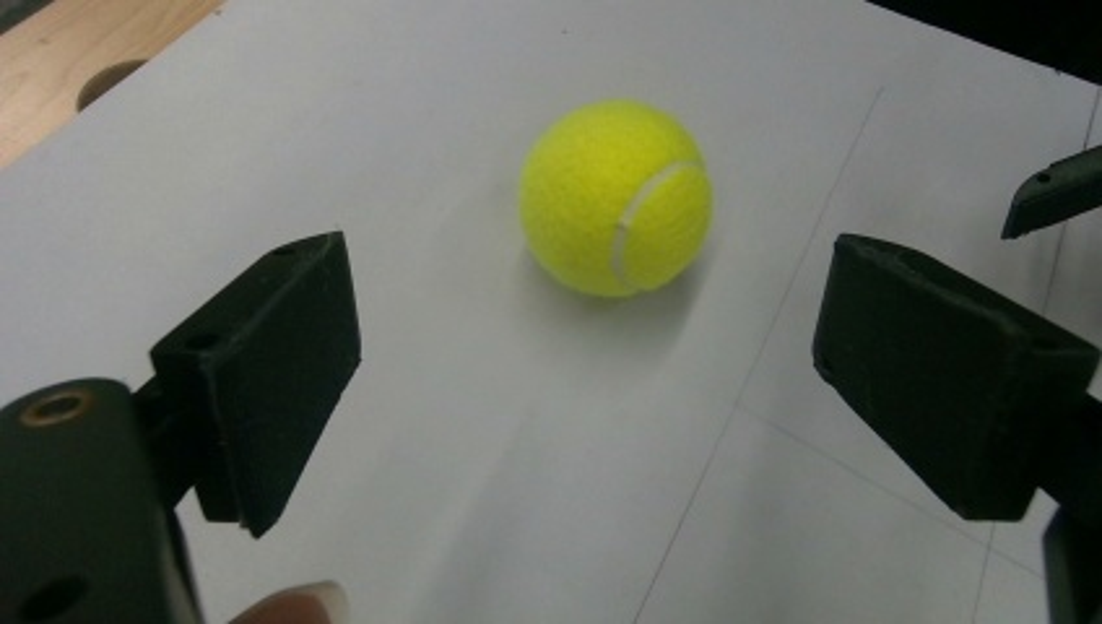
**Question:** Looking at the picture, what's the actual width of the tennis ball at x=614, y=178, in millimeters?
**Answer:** 61 mm

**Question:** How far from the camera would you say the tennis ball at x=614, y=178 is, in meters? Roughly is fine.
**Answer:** 0.17 m

